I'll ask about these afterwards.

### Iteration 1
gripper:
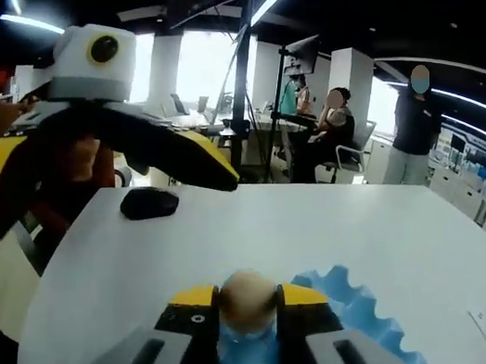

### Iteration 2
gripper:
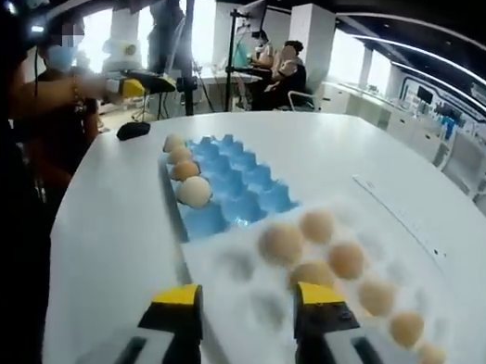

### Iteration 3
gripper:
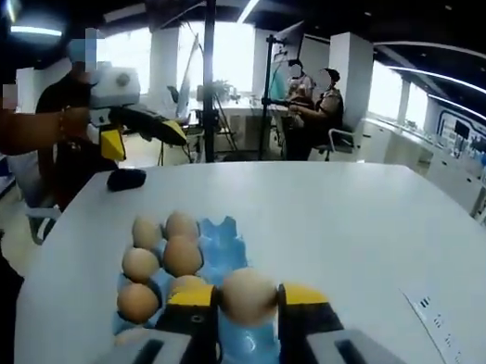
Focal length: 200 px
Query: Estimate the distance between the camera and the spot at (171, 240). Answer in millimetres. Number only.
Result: 188
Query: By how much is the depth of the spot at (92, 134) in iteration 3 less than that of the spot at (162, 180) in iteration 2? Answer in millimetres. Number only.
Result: 114
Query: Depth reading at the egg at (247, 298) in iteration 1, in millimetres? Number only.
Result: 95
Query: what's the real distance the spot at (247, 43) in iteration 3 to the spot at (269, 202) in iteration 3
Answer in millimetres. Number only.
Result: 4310
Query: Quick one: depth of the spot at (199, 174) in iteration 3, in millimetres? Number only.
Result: 452
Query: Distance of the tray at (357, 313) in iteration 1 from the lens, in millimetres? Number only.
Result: 123
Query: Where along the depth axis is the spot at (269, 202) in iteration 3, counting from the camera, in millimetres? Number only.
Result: 354
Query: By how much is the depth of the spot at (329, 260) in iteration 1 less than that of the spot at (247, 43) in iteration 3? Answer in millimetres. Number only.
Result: 3190
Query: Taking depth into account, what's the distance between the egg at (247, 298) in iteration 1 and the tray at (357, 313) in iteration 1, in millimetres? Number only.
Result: 117
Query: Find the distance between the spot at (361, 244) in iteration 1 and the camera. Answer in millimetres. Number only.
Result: 253
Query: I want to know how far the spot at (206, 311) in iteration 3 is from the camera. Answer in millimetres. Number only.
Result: 70
